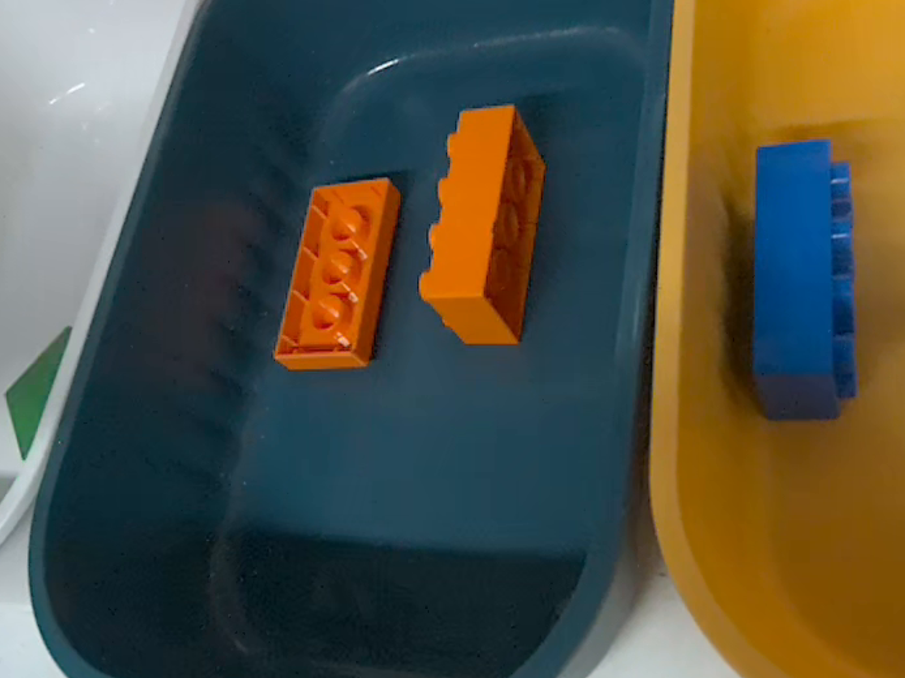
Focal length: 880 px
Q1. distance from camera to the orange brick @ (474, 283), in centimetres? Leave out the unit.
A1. 25.5

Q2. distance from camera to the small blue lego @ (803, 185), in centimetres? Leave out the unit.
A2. 23.1

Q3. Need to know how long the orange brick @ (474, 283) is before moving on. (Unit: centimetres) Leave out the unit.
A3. 7.0

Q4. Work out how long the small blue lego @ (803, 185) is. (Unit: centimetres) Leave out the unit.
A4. 6.9

